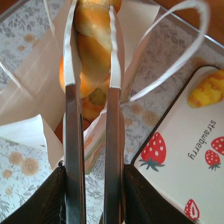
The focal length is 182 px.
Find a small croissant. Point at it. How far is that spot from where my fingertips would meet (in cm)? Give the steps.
Where the fingertips would meet: at (93, 174), depth ~ 9.6 cm
Small croissant: at (211, 87), depth ~ 40.8 cm
Forward = object depth - fingertip depth = 40.8 - 9.6 = 31.2 cm
Right of the fingertips ~ 27.4 cm
Down from the fingertips ~ -9.1 cm
Straight-line distance = sqrt(forward**2 + right**2 + down**2) = sqrt(31.2**2 + 27.4**2 + (-9.1)**2) = 42.5 cm
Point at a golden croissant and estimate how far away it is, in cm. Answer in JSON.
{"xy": [88, 44], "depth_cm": 14.1}
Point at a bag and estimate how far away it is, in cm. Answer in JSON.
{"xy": [28, 93], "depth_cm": 23.9}
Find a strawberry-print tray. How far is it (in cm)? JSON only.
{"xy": [182, 154], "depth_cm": 40.7}
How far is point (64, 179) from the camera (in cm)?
8.3
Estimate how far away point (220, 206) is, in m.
0.37
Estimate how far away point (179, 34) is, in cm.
49.9
